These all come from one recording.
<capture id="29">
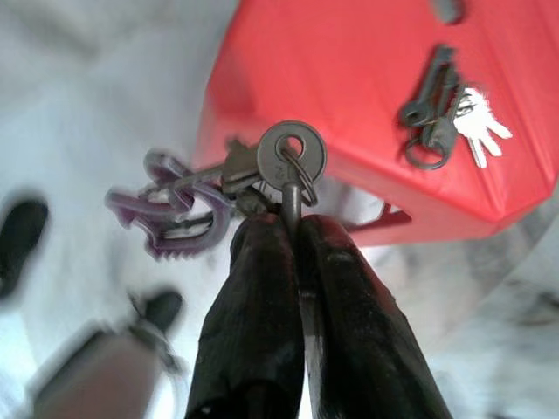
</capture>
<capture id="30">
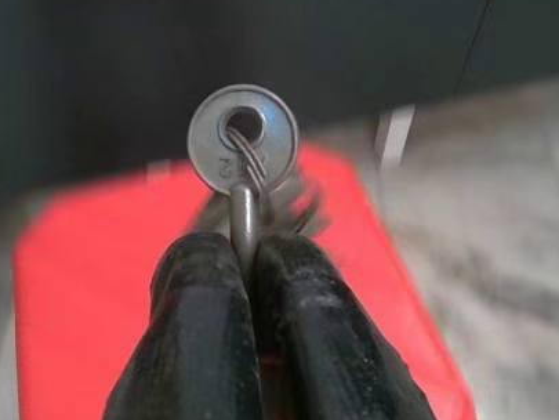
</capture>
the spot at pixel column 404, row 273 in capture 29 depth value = 30.0 in
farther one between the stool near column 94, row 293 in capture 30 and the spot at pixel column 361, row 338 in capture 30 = the stool near column 94, row 293 in capture 30
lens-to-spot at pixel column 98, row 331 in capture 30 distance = 14.1 in
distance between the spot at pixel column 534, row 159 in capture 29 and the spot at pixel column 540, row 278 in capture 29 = 30.5 in
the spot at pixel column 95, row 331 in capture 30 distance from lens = 14.1 in
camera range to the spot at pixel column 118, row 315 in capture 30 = 14.3 in
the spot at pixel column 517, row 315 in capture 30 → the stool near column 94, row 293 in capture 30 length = 27.6 in
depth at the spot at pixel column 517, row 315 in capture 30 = 34.2 in
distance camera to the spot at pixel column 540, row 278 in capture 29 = 33.3 in
